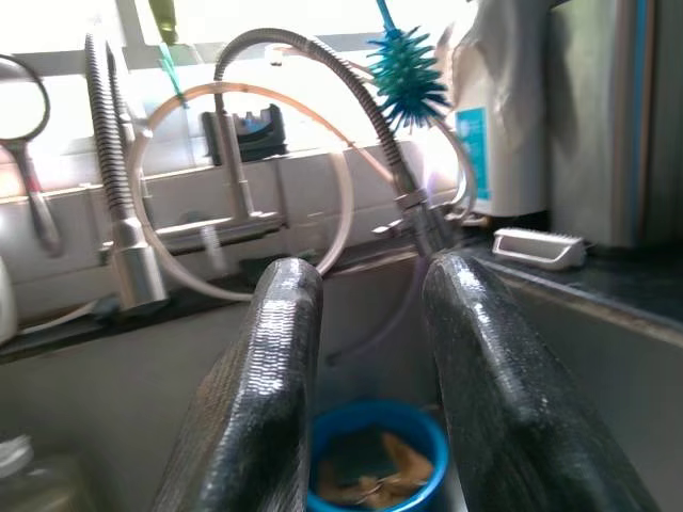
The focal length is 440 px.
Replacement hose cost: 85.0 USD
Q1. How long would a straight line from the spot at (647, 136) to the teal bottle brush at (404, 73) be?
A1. In the real scene, the spot at (647, 136) and the teal bottle brush at (404, 73) are separated by 21.4 cm, point to point.

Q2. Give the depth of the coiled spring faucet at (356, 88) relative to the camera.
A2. The coiled spring faucet at (356, 88) is at a depth of 33.3 cm.

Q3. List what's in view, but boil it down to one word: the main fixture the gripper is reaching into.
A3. Sink

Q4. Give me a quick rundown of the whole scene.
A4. Two black gripper fingers reach over a grey sink with a blue round container at the bottom holding some tan and dark green material. Behind it are flexible metal hoses, looped tubing and a spiky teal brush in front of a bright window. A white container and a grey metallic object stand on the dark counter to the right.

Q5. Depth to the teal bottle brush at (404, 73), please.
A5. The camera is separated from the teal bottle brush at (404, 73) by 34.5 cm.

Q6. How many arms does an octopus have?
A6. Eight

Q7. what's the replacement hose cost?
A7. 85.0 USD

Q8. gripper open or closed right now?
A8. Open, fingers apart

